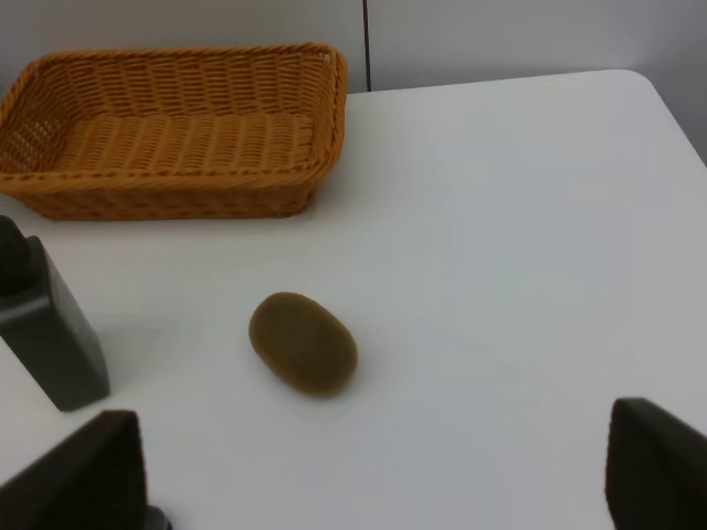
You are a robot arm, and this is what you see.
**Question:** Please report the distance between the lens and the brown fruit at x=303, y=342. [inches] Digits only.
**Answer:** 16.7

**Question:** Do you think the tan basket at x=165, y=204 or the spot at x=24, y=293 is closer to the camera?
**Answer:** spot at x=24, y=293

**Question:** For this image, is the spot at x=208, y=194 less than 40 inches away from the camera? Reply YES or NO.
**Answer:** YES.

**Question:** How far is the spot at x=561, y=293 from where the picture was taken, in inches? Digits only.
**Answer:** 19.3

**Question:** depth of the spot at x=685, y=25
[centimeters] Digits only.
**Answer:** 67.7

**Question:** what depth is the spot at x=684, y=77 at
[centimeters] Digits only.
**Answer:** 72.0

